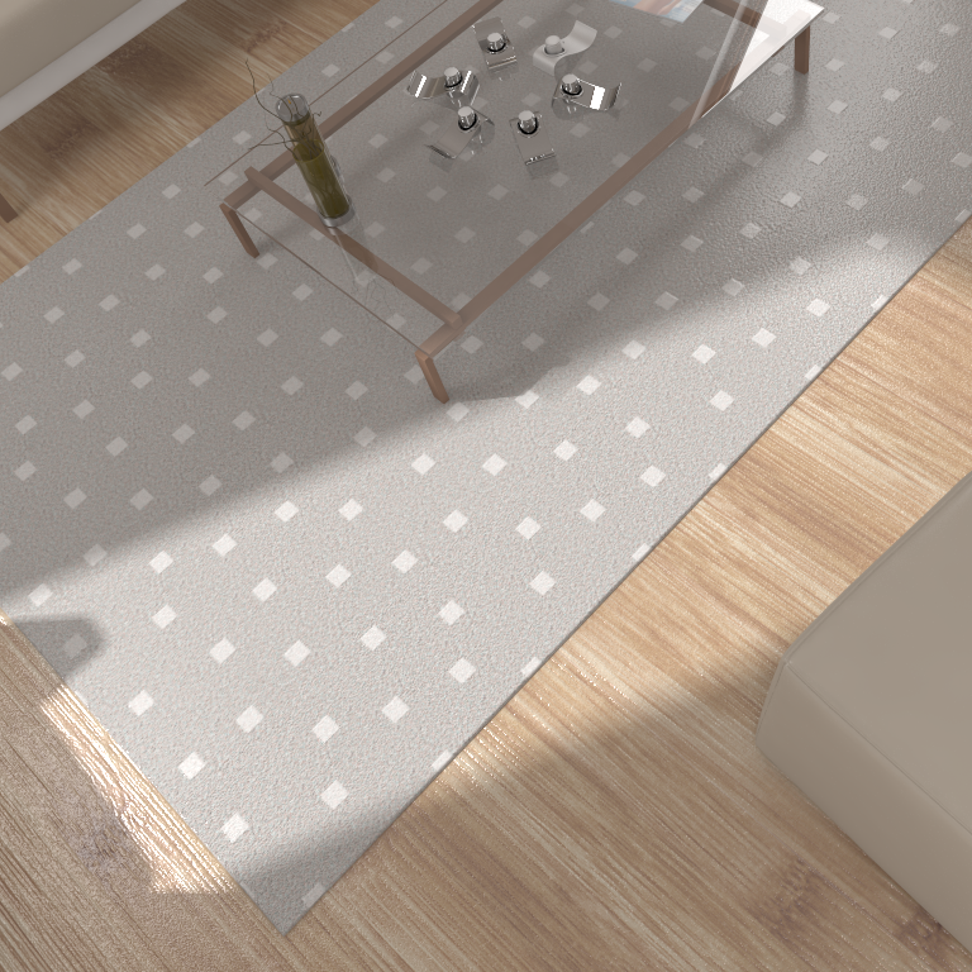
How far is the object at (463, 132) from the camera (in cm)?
232.2
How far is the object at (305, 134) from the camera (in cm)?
225.8
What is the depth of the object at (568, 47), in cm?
241.8
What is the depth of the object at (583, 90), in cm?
233.8
